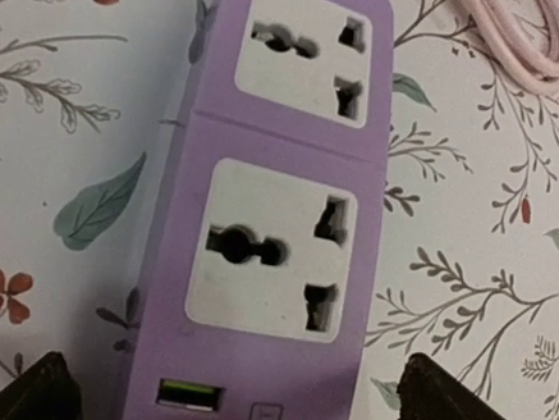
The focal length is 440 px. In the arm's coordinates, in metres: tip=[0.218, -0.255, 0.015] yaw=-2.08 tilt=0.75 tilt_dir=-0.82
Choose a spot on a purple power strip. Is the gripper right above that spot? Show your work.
Purple power strip: pixel (279, 392)
Spot straight below the gripper: (235, 385)
Offset right in the picture ~ 0.005 m
Offset up in the picture ~ 0.002 m
Picture right, in the arm's axes = (cos(yaw), sin(yaw)) = (cos(-2.08), sin(-2.08)) = (-0.487, -0.873)
Picture up, in the arm's axes = (-sin(yaw), cos(yaw)) = (0.873, -0.487)
Move = offset right * picture right + offset up * picture up = 0.005 * (-0.487, -0.873) + 0.002 * (0.873, -0.487) = (-0.001, -0.005) m
New position = tip + move = (0.218, -0.255) + (-0.001, -0.005) = (0.217, -0.260) m
Distance to move = sqrt((-0.001)**2 + (-0.005)**2) = 0.005 m
Lined up (within 0.02 m)? 0.005 < 0.02, so yes
